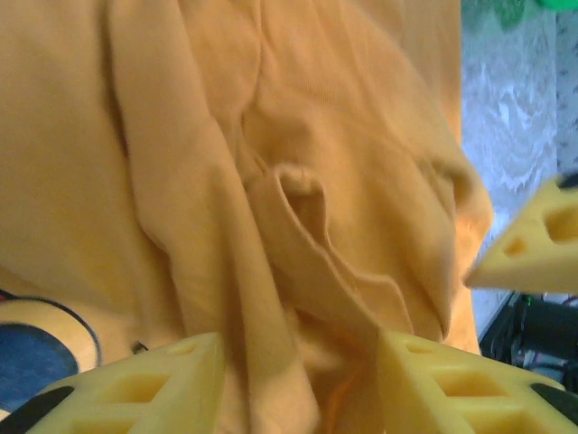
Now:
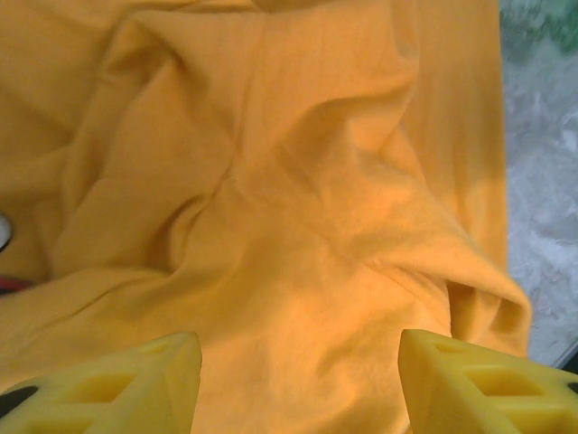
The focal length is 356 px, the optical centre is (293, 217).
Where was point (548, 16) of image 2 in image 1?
out of view
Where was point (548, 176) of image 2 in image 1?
[488, 146]
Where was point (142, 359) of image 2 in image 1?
on the gripper
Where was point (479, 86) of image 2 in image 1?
[440, 48]
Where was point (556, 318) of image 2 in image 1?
hidden
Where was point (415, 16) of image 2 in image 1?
out of view
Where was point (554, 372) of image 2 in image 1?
on the gripper
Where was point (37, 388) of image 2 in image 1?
on the gripper
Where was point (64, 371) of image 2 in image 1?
on the gripper
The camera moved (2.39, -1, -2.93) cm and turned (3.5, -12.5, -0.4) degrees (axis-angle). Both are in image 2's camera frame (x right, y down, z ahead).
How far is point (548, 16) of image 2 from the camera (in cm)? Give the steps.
In image 1: out of view, so can't triangulate
Estimated depth ≈ 32.5 cm
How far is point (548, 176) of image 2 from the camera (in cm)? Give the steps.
In image 1: (488, 146)
Lens distortion: small
Corrected for the turn = (488, 146) rotated by (-3.5, 12.5, 0.4) degrees = (602, 161)
Parallax in x = 602 - 548 = 54 px
Pixels from centre = 602 - 293 = 309 px
Depth = (focal length * move right - pixels from centre * move ahead) / parallax = (356 * 2.39 - 309 * (-2.93)) / 54 = (850.84 - (-905.37)) / 54 = 1756.21 / 54 = 32.5 cm
